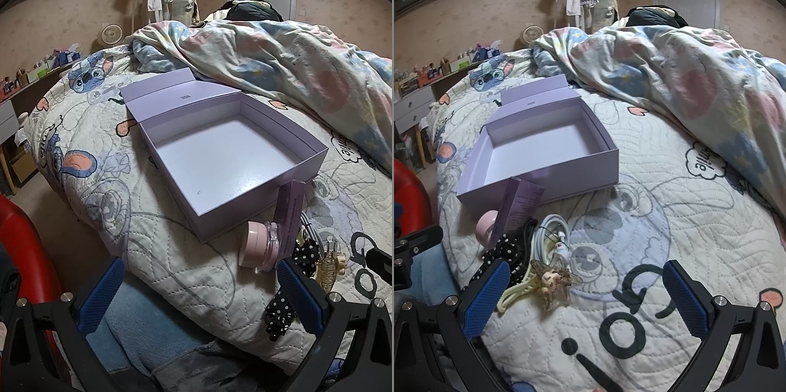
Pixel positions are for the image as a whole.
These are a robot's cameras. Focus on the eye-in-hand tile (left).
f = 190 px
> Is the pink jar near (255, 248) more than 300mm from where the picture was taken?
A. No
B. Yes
A
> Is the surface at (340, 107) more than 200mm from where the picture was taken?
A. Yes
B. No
A
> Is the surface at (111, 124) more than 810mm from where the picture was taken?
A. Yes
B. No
B
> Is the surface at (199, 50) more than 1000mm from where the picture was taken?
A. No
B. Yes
A
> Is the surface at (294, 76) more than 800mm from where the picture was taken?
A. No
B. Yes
A
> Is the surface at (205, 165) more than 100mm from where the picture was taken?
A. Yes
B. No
A
